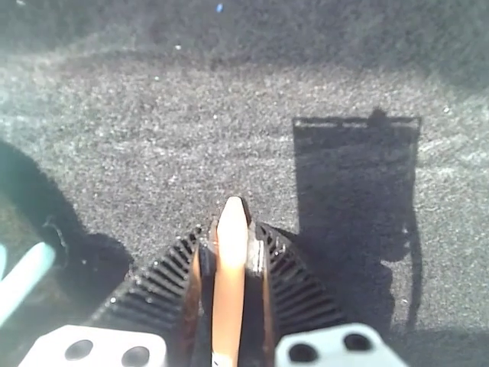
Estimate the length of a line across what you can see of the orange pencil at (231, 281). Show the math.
Real span: about 1.0 cm
Edge pixels: (215, 281), (245, 282)
Apparent span = sqrt((245 - 215)^2 + (282 - 281)^2) = 30 px
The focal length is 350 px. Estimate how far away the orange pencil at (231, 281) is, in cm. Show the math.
Distance from the camera = focal length * real span / apparent span = 350 * 1.0 / 30 = 11.7 cm
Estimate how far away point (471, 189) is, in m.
0.108
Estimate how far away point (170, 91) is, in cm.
9.8
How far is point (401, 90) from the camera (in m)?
0.096
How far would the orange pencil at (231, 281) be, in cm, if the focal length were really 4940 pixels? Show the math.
Distance from the camera = focal length * real span / apparent span = 4940 * 1.0 / 30 = 164.7 cm
